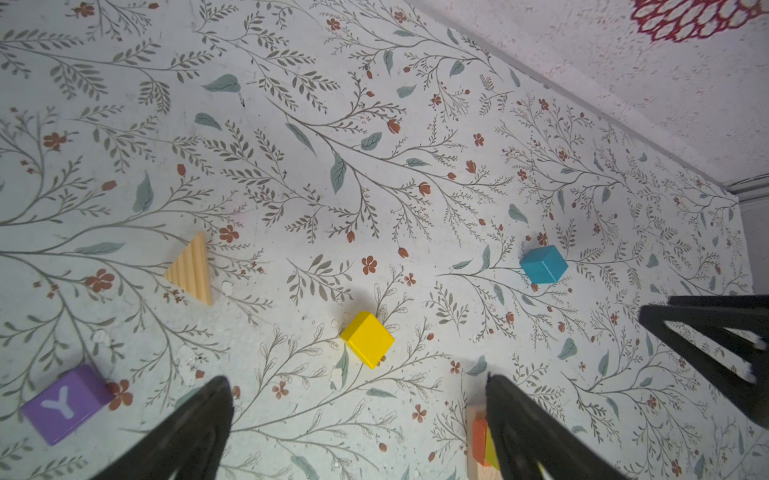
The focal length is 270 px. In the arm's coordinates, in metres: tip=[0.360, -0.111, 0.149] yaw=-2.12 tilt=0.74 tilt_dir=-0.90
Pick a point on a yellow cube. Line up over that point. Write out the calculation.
Yellow cube: at (367, 337)
Going straight down, the gripper lands at: (307, 340)
Gap right in the picture ~ 0.043 m
Gap up in the picture ~ 0.004 m
Picture right, in the arm's axes = (cos(yaw), sin(yaw)) = (cos(-2.12), sin(-2.12)) = (-0.522, -0.853)
Picture up, in the arm's axes = (-sin(yaw), cos(yaw)) = (0.853, -0.522)
Move = gap right * picture right + gap up * picture up = 0.043 * (-0.522, -0.853) + 0.004 * (0.853, -0.522) = (-0.019, -0.039) m
Target = tip + move = (0.360, -0.111) + (-0.019, -0.039) = (0.341, -0.150) m
Distance to move = sqrt((-0.019)**2 + (-0.039)**2) = 0.043 m
Lined up to begin with (within 0.02 m)? 0.043 >= 0.02, so no
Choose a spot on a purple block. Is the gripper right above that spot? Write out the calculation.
Purple block: at (73, 399)
Going straight down, the gripper lands at: (307, 340)
Gap right in the picture ~ -0.148 m
Gap up in the picture ~ -0.025 m
Picture right, in the arm's axes = (cos(yaw), sin(yaw)) = (cos(-2.12), sin(-2.12)) = (-0.522, -0.853)
Picture up, in the arm's axes = (-sin(yaw), cos(yaw)) = (0.853, -0.522)
Move = gap right * picture right + gap up * picture up = -0.148 * (-0.522, -0.853) + (-0.025) * (0.853, -0.522) = (0.056, 0.139) m
Target = tip + move = (0.360, -0.111) + (0.056, 0.139) = (0.416, 0.028) m
Distance to move = sqrt(0.056**2 + 0.139**2) = 0.150 m
Lined up (within 0.02 m)? 0.150 >= 0.02, so no
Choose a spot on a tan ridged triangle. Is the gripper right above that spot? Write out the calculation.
Tan ridged triangle: at (185, 274)
Going straight down, the gripper lands at: (307, 340)
Gap right in the picture ~ -0.094 m
Gap up in the picture ~ 0.050 m
Picture right, in the arm's axes = (cos(yaw), sin(yaw)) = (cos(-2.12), sin(-2.12)) = (-0.522, -0.853)
Picture up, in the arm's axes = (-sin(yaw), cos(yaw)) = (0.853, -0.522)
Move = gap right * picture right + gap up * picture up = -0.094 * (-0.522, -0.853) + 0.050 * (0.853, -0.522) = (0.092, 0.054) m
Target = tip + move = (0.360, -0.111) + (0.092, 0.054) = (0.452, -0.057) m
Distance to move = sqrt(0.092**2 + 0.054**2) = 0.107 m
Lined up (within 0.02 m)? 0.107 >= 0.02, so no
